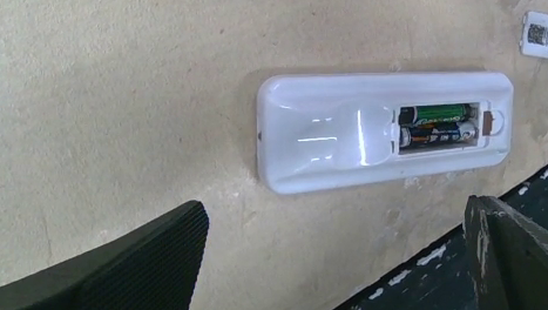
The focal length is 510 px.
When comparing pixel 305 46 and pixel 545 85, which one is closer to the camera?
pixel 305 46

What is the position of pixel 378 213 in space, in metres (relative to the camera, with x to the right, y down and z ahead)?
(0.052, 0.029, 0.247)

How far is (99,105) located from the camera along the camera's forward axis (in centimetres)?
19.8

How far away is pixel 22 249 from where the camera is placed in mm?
201

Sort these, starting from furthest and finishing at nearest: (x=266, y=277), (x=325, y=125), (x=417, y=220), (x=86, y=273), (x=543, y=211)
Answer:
(x=543, y=211) > (x=417, y=220) > (x=266, y=277) > (x=325, y=125) > (x=86, y=273)

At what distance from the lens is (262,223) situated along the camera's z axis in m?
0.229

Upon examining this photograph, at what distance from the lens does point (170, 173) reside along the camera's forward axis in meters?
0.211

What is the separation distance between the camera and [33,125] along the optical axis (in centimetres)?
19.3

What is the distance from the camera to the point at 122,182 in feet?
0.677

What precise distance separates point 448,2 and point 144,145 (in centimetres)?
15.5

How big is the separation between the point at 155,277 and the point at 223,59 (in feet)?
0.375

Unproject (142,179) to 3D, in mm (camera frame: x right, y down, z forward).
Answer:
(-49, 9, 209)

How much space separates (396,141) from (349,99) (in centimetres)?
3.0

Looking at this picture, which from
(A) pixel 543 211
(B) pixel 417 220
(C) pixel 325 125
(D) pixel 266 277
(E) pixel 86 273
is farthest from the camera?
(A) pixel 543 211

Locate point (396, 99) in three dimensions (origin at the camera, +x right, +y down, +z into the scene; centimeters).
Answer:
(5.3, -2.4, 21.4)

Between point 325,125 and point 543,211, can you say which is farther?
point 543,211

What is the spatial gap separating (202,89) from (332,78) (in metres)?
0.053

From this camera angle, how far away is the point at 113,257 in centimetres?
10.3

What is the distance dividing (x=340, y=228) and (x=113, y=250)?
15.1 cm

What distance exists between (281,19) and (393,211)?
11.0 centimetres

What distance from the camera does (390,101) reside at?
0.213 m

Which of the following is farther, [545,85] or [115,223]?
[545,85]

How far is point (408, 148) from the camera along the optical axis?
227 mm
